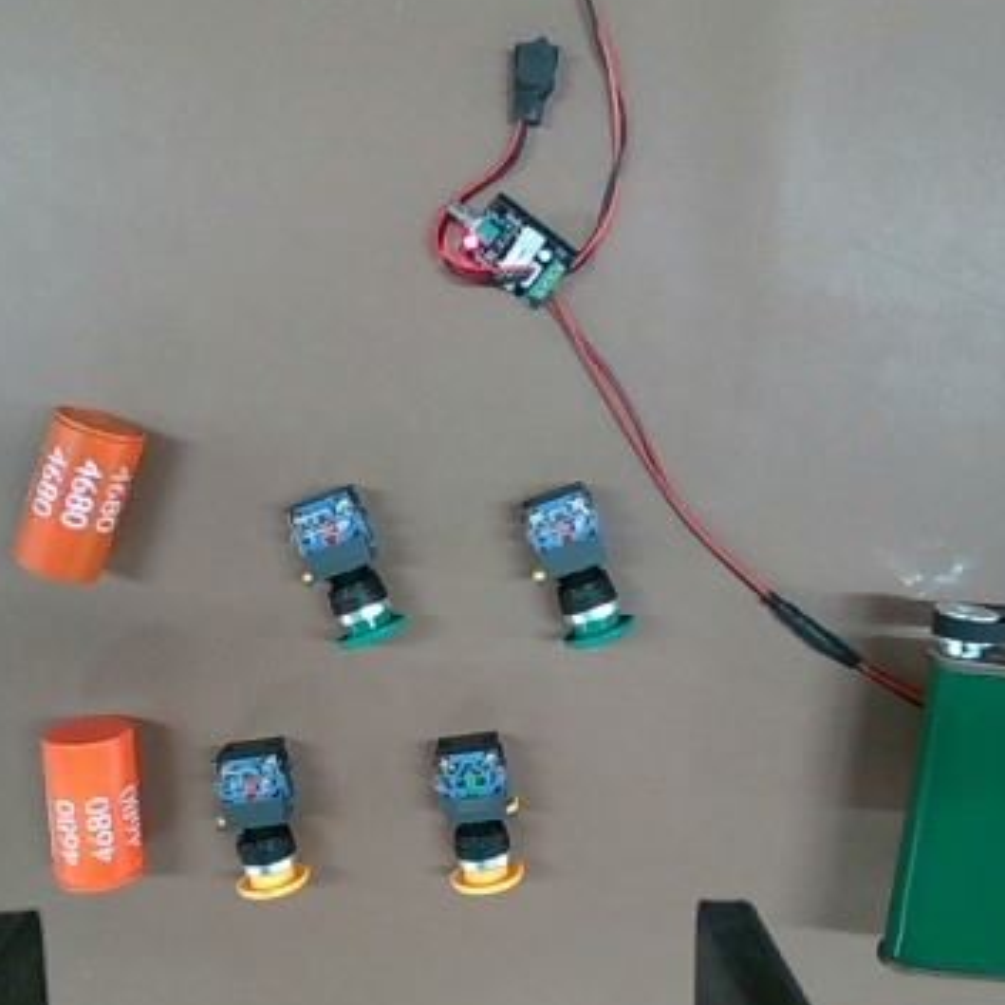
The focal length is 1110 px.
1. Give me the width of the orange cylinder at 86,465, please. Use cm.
4.4 centimeters
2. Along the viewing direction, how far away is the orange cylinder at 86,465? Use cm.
53.2 centimeters
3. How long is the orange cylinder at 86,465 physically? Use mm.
86 millimeters
